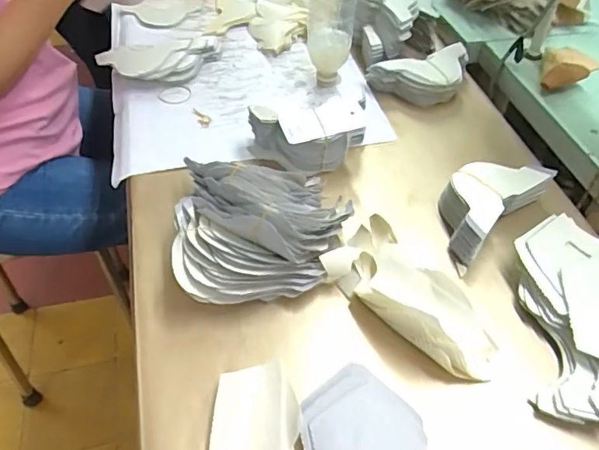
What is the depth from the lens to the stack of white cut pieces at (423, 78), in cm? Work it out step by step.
Edge pixels: (367, 82), (468, 57)
Physical size across the view ≈ 16.0 cm
Size in the image = √((468 − 367)² + (82 − 57)²) = 104 px
Focal length ≈ 520 px
Depth = focal length × physical size / size in the image = 520 × 16.0 / 104 = 80.0 cm
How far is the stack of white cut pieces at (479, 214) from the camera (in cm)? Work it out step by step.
Edge pixels: (556, 171), (458, 273)
Physical size across the view ≈ 16.6 cm
Size in the image = √((556 − 458)² + (273 − 171)²) = 141 px
Depth = focal length × physical size / size in the image = 520 × 16.6 / 141 = 61.2 cm
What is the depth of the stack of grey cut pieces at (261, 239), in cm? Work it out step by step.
Edge pixels: (174, 212), (353, 212)
Physical size across the view ≈ 19.4 cm
Size in the image = 353 − 174 = 179 px
Depth = focal length × physical size / size in the image = 520 × 19.4 / 179 = 56.4 cm
